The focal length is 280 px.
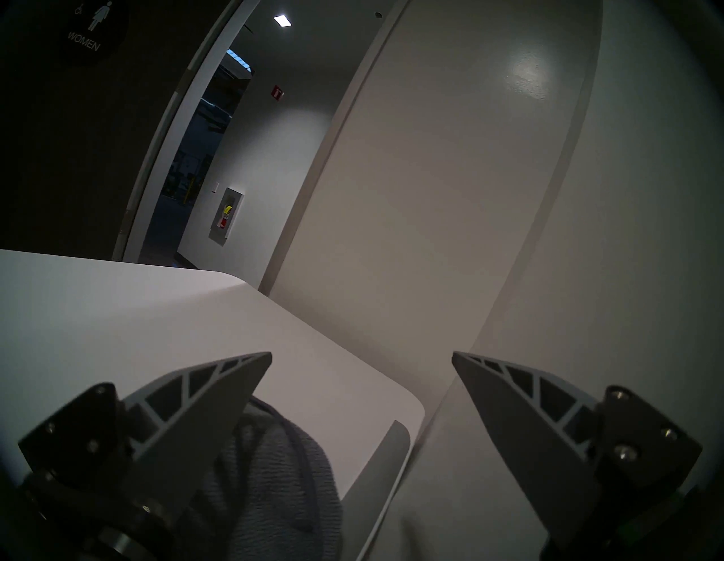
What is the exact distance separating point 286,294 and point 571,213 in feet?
1.727

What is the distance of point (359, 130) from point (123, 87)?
97.8cm

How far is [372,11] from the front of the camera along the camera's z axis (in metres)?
1.668

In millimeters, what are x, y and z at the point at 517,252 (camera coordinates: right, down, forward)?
(246, -47, 417)

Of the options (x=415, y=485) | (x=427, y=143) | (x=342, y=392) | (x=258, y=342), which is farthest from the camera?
(x=427, y=143)

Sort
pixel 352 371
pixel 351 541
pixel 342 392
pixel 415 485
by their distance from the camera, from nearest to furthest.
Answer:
1. pixel 351 541
2. pixel 415 485
3. pixel 342 392
4. pixel 352 371

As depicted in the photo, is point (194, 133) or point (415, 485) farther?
point (194, 133)

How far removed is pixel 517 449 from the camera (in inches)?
2.74

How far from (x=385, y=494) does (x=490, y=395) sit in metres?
0.191

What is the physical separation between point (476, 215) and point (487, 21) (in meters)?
0.443

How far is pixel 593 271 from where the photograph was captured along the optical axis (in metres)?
0.173

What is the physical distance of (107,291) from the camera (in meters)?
0.282

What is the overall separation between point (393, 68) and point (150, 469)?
2.318 feet

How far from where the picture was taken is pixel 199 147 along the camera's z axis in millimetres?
3262

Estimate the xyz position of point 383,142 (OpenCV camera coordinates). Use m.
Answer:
(0.044, -0.276, 0.529)

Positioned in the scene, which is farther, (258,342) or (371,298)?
(371,298)

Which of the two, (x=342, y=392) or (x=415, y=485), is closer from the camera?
(x=415, y=485)

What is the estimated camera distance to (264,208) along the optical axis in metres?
2.598

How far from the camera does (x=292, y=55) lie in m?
2.520

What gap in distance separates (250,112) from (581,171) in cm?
366.2

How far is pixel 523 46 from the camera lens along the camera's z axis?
42.7 cm

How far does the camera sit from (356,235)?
1.752 feet

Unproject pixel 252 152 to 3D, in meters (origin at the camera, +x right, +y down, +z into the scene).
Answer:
(-1.169, -1.390, 2.813)
